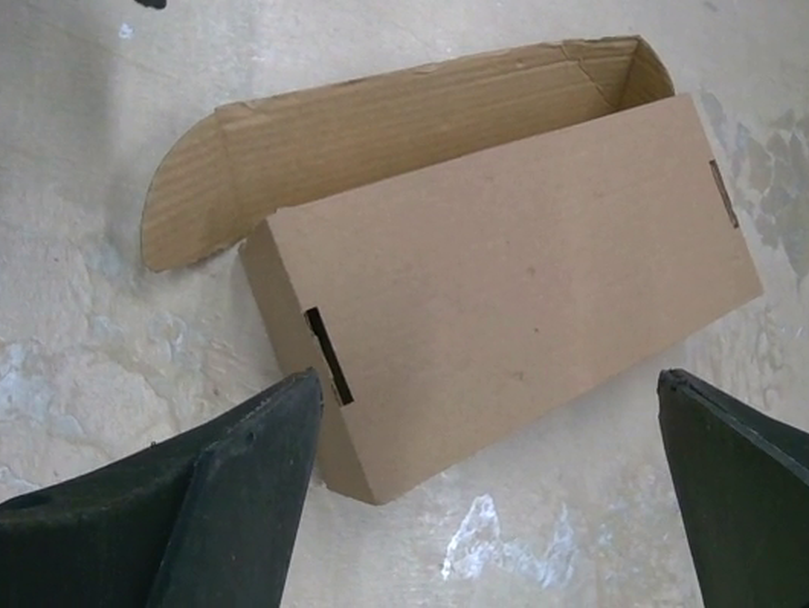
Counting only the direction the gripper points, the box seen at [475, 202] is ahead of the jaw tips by 0.083 m.
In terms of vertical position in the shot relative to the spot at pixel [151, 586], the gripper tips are further up.
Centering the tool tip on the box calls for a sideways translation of 0.006 m left.
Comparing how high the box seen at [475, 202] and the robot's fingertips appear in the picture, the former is higher.
